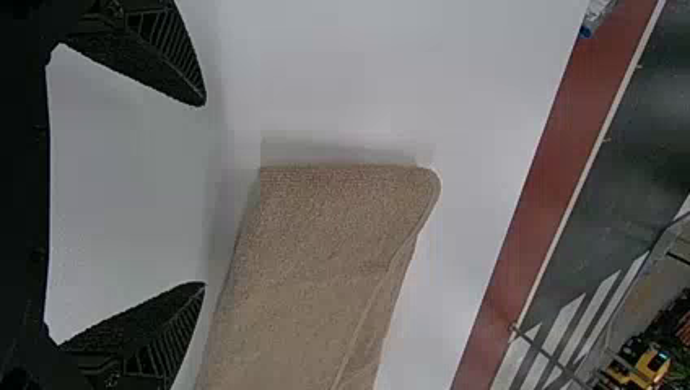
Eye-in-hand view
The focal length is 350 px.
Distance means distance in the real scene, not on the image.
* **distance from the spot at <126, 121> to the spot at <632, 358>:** 995.4 cm
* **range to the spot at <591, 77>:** 206.7 cm
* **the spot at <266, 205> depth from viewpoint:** 25.4 cm
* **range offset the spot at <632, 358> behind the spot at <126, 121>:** 706.5 cm
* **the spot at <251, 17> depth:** 20.5 cm
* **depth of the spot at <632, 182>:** 329.4 cm
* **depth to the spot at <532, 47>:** 34.9 cm
